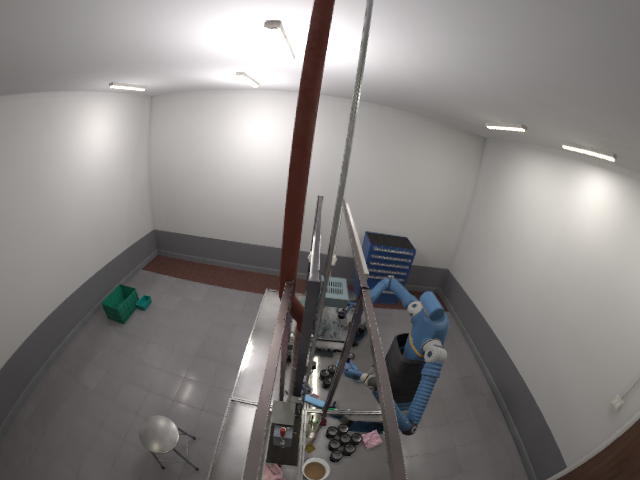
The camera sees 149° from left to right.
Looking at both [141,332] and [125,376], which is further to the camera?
[141,332]

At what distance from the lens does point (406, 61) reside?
3.630 feet

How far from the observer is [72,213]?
5.920ft

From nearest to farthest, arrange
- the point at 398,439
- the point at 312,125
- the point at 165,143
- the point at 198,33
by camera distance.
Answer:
1. the point at 398,439
2. the point at 312,125
3. the point at 198,33
4. the point at 165,143

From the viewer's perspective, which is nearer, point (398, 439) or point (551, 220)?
point (398, 439)

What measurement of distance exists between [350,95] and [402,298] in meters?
2.347

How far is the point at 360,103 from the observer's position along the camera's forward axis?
2877mm

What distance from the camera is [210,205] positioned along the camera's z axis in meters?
3.505

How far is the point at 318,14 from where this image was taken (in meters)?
0.517

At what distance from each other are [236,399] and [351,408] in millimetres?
731

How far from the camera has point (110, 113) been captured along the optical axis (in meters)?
2.049

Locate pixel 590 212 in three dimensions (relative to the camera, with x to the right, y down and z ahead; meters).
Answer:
(2.439, -0.248, 1.229)

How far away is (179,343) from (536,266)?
407.8cm

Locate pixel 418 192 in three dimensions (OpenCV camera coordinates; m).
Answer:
(1.442, -0.696, 3.358)

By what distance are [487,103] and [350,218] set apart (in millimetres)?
1423

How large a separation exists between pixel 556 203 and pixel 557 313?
1111 mm

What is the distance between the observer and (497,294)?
251.5 cm

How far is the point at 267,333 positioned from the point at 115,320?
7.456ft

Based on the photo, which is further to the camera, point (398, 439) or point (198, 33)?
point (198, 33)

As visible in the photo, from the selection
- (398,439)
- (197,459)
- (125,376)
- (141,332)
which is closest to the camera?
(398,439)

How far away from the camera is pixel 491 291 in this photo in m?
2.647

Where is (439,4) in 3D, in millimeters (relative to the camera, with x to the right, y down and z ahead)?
(388, -764, 464)

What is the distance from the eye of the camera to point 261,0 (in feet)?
1.983
